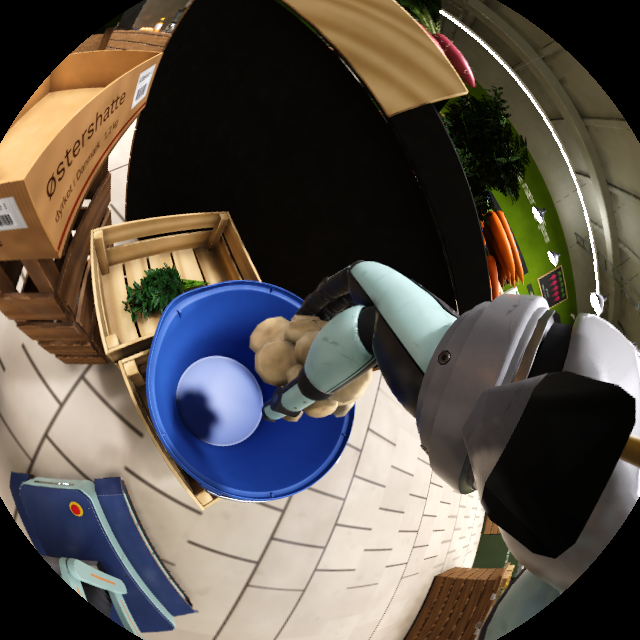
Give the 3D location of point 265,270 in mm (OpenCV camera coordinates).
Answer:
(-162, -147, 630)

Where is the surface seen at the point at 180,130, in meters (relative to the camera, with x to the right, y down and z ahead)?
(-0.396, -0.538, 0.367)

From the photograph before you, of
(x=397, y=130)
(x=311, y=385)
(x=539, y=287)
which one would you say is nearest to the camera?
(x=311, y=385)

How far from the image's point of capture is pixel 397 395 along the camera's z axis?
7.1 cm

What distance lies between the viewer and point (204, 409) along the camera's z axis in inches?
15.43

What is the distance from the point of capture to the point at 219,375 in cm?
44.4

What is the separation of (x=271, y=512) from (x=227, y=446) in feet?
2.061

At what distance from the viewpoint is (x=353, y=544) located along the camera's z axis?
0.770 meters

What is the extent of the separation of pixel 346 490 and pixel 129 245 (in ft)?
4.448

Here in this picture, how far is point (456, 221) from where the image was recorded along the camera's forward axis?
307mm

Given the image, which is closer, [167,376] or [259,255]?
[167,376]

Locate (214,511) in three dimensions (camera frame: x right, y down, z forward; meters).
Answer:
(-0.405, 0.736, 0.548)

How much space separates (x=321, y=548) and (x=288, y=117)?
1610mm

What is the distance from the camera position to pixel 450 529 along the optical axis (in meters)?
1.282

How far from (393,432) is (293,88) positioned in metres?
1.726

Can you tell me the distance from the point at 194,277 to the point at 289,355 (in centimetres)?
47.1

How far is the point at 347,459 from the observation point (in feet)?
3.356

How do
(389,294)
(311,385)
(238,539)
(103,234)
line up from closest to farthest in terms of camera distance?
(389,294), (311,385), (103,234), (238,539)

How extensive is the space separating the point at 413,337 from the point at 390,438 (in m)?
1.521

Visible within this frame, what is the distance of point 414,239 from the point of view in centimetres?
41.9

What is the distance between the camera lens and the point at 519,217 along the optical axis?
113.62 inches

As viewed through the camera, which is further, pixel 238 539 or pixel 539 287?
pixel 539 287

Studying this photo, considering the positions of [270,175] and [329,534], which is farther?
[329,534]
